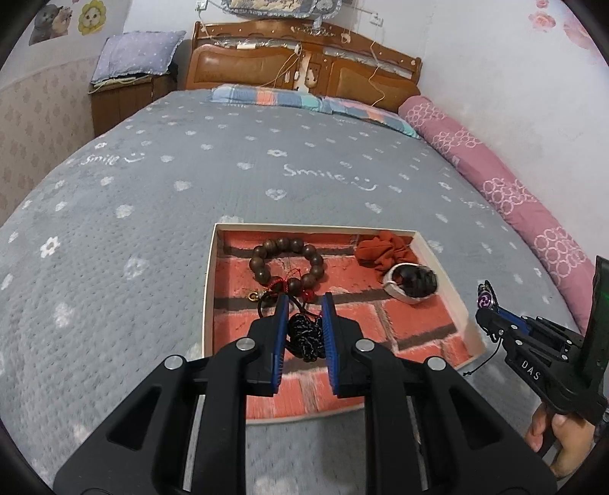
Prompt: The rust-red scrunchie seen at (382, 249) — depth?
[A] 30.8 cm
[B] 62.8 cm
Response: [A] 30.8 cm

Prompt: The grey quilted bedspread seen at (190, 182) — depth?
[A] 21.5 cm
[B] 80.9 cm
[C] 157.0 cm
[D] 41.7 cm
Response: [D] 41.7 cm

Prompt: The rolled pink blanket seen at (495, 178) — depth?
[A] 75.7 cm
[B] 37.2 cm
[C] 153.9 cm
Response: [A] 75.7 cm

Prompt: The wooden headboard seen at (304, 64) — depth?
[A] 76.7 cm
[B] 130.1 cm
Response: [B] 130.1 cm

